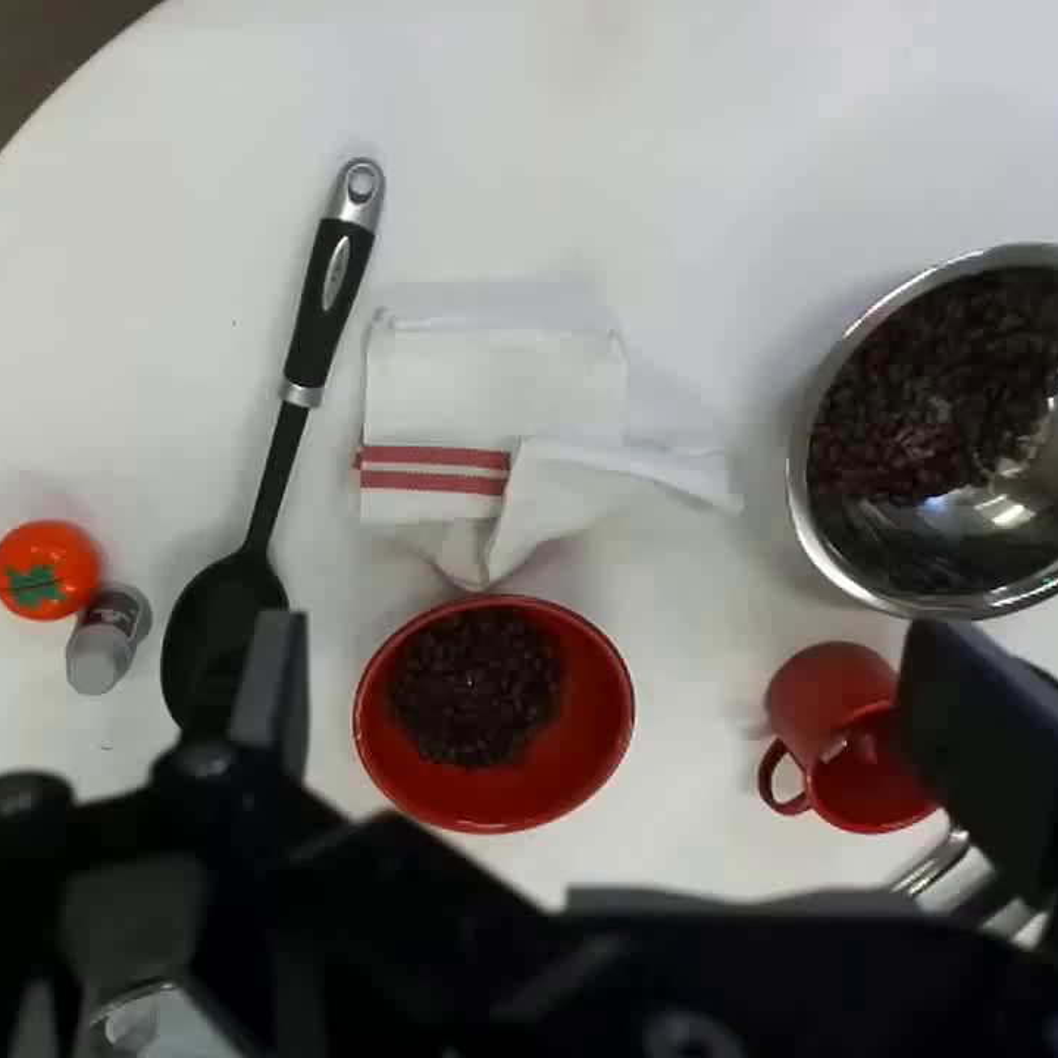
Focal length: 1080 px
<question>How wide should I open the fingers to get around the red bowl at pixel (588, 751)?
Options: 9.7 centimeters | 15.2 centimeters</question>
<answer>15.2 centimeters</answer>
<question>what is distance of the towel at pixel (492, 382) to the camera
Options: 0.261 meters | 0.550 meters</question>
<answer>0.550 meters</answer>
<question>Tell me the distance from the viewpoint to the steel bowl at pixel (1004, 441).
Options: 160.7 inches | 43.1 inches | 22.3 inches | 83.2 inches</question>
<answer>22.3 inches</answer>
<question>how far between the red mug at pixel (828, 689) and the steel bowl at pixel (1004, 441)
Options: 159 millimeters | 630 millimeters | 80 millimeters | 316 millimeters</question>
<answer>159 millimeters</answer>
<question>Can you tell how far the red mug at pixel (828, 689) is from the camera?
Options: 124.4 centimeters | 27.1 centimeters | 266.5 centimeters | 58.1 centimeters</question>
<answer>58.1 centimeters</answer>
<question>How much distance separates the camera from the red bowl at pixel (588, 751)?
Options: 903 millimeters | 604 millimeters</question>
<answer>604 millimeters</answer>
